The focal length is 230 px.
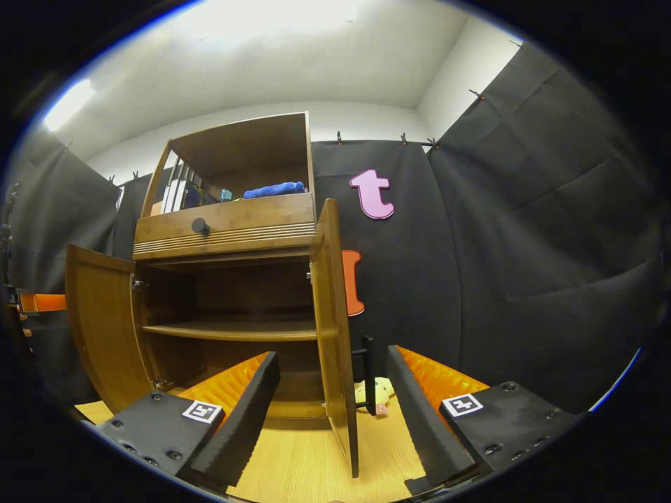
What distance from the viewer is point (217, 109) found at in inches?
77.45

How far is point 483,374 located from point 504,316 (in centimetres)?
31.2

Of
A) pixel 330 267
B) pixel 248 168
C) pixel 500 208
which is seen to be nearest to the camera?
pixel 330 267

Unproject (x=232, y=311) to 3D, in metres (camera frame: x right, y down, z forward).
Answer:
(-0.411, 0.271, 0.798)

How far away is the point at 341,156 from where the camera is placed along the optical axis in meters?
1.152

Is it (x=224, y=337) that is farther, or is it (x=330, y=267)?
(x=224, y=337)

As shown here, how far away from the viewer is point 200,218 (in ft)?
1.595

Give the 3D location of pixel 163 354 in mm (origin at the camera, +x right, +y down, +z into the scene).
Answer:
(-545, 369, 479)

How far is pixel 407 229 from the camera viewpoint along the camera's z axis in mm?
1043

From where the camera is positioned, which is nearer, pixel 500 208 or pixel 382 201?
pixel 500 208

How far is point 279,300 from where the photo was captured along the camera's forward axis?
0.822m

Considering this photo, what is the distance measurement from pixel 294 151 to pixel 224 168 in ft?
1.216

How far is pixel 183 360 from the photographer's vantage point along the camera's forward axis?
570 millimetres

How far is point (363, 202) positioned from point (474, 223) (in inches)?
21.83

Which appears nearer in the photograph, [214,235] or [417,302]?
[214,235]

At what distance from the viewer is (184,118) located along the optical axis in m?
1.919

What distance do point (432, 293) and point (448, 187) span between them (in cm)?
66.0

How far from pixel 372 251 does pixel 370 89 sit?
7.994ft

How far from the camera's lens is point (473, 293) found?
34.01 inches

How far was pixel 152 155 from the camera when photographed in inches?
69.08

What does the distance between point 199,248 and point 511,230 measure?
1.095 metres

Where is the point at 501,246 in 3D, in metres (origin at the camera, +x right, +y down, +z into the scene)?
(0.700, -0.027, 0.754)

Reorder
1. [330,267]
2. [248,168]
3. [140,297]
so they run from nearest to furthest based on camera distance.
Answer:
[330,267]
[140,297]
[248,168]
